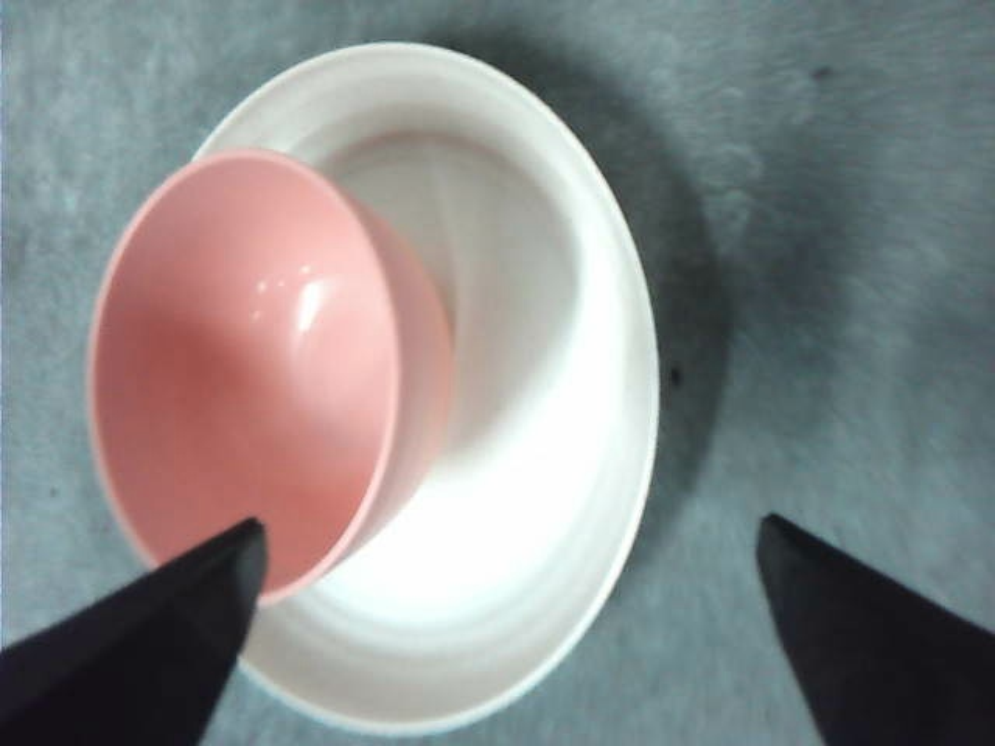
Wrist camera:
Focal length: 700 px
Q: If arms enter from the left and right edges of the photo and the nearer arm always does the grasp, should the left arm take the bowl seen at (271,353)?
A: yes
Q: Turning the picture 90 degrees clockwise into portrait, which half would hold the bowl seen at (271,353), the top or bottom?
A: top
